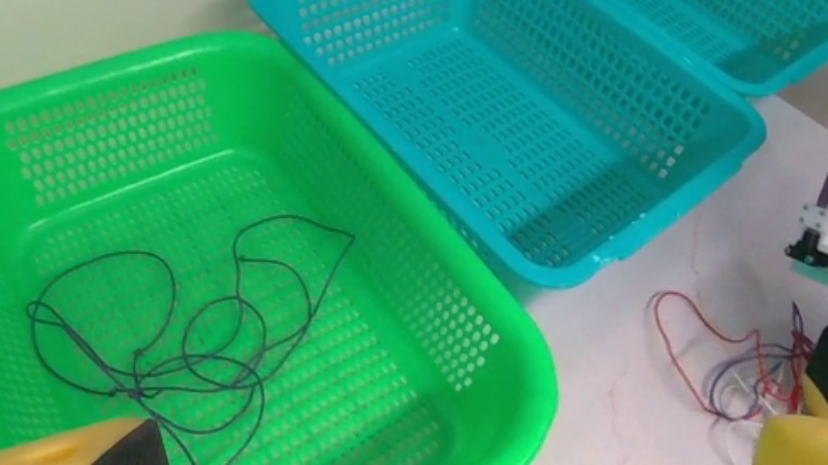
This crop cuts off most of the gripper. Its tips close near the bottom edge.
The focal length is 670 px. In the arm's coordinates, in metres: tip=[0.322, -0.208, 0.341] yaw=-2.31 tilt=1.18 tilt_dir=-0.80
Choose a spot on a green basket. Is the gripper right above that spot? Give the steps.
Green basket: at (464, 308)
Where the gripper would land: below the picture
Error right in the picture ≈ 0.039 m
Error up in the picture ≈ 0.179 m
Picture right, in the arm's axes = (cos(yaw), sin(yaw)) = (cos(-2.31), sin(-2.31)) = (-0.674, -0.739)
Picture up, in the arm's axes = (-sin(yaw), cos(yaw)) = (0.739, -0.674)
Move = error right × picture right + error up × picture up = 0.039 × (-0.674, -0.739) + 0.179 × (0.739, -0.674) = (0.106, -0.149) m
Goal = tip + move = (0.322, -0.208) + (0.106, -0.149) = (0.428, -0.357) m
Distance to move = √(0.106² + (-0.149)²) = 0.183 m
Lined up (within 0.02 m)? 0.183 ≥ 0.02, so no
